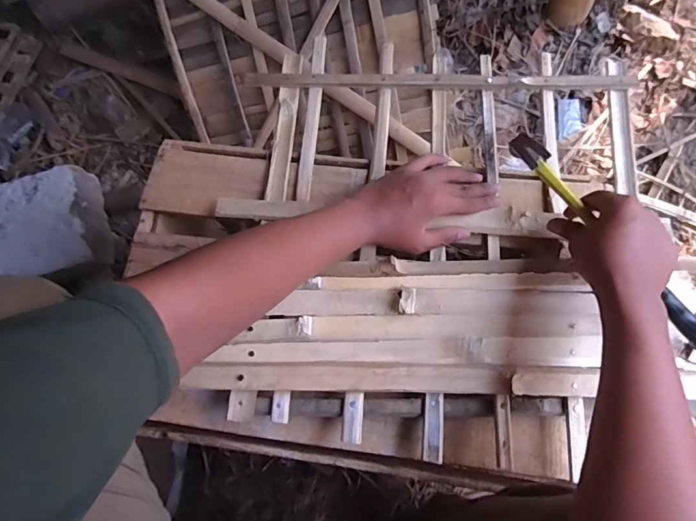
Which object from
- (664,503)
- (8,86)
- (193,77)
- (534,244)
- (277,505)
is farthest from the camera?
(8,86)

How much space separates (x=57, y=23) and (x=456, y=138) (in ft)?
3.07

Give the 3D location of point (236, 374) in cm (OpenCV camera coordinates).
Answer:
(-11.3, 11.6, 46.6)

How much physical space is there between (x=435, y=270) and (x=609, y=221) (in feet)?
0.58

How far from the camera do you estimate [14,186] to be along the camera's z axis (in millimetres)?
787

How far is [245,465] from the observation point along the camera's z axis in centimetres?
78.3

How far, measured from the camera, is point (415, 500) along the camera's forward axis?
2.503ft

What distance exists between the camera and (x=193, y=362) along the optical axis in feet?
1.13

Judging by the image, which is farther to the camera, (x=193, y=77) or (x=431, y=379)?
(x=193, y=77)

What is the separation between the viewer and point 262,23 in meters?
0.79

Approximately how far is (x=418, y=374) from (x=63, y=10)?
3.672ft

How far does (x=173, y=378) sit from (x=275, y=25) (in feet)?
2.29

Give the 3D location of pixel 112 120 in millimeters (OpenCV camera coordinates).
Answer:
(-499, -301, 962)

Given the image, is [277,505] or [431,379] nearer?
[431,379]

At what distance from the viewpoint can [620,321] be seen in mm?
364

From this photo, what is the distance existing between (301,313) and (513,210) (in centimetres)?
26.7

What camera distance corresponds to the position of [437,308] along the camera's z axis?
0.48 meters

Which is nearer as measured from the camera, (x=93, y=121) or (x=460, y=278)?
(x=460, y=278)

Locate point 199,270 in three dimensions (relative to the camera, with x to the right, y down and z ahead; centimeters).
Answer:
(-10.3, 0.7, 31.6)

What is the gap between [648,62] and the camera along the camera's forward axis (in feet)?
3.09

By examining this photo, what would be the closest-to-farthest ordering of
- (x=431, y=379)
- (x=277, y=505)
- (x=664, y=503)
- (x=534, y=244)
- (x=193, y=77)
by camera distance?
1. (x=664, y=503)
2. (x=431, y=379)
3. (x=534, y=244)
4. (x=277, y=505)
5. (x=193, y=77)

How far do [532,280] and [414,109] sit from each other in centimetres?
45.4

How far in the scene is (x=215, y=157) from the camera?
1.939 ft
